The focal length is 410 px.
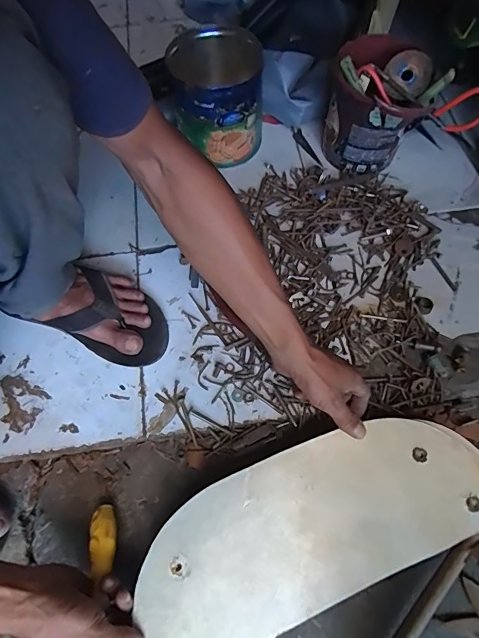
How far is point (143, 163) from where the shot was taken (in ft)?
1.240

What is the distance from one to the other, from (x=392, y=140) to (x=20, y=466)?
71.5 cm

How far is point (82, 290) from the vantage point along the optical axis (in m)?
0.565

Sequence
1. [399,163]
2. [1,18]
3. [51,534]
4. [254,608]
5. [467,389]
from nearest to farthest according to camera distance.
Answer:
[1,18]
[254,608]
[51,534]
[467,389]
[399,163]

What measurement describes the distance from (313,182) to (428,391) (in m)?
0.374

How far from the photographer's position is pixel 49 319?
0.561 m

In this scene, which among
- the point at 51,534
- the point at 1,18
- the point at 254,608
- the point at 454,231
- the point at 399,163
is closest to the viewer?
the point at 1,18

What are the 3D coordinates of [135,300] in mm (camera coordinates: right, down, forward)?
(-151, -27, 589)

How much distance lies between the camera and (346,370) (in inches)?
17.78

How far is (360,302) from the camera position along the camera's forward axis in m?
0.604

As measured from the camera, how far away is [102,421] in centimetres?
54.4

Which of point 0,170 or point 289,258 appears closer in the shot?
point 0,170

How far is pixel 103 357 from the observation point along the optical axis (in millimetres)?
572

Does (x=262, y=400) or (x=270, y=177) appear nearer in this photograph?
(x=262, y=400)

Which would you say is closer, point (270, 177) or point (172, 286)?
point (172, 286)

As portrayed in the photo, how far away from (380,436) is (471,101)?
480mm

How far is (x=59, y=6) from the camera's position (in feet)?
0.822

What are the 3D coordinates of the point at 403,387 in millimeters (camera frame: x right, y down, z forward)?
(221, 92, 546)

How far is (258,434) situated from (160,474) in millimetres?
139

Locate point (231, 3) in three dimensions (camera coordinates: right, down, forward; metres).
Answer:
(-0.015, -0.605, 0.776)

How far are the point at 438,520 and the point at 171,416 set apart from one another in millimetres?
340

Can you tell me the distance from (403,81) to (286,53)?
24.0 centimetres

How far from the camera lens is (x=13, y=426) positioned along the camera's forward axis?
1.776ft
